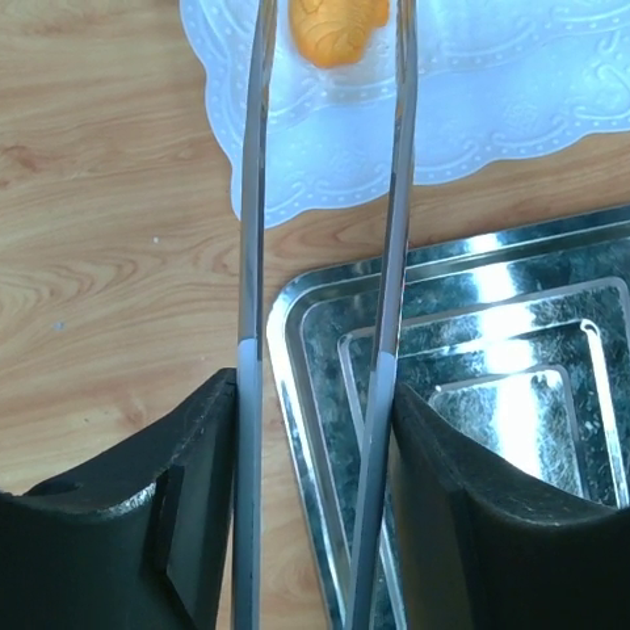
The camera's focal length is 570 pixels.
To bring the orange pastry at pixel x=326, y=49 to the tray at pixel x=557, y=327, should the robot move it toward the left or the right side of the image?
A. right
B. left
Answer:
A. right
The orange pastry at pixel x=326, y=49 doesn't move. Which direction in the frame, up or down, does the tray at pixel x=557, y=327 have to travel to reach it?
A. up
B. down
Answer:
A. up
